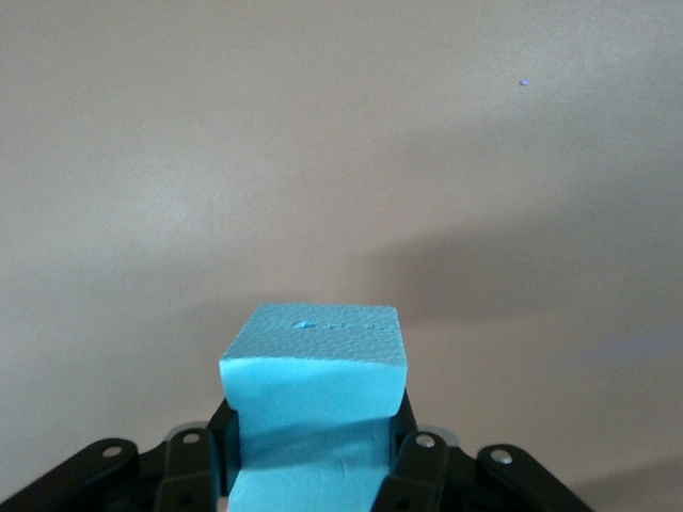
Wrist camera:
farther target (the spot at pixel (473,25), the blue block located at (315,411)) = spot at pixel (473,25)
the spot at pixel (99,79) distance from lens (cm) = 27.8
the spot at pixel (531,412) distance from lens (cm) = 31.9
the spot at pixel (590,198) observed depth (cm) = 28.3
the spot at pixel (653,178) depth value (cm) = 27.9
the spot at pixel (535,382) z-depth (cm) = 31.4
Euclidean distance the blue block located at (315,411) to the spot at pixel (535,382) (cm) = 24.4
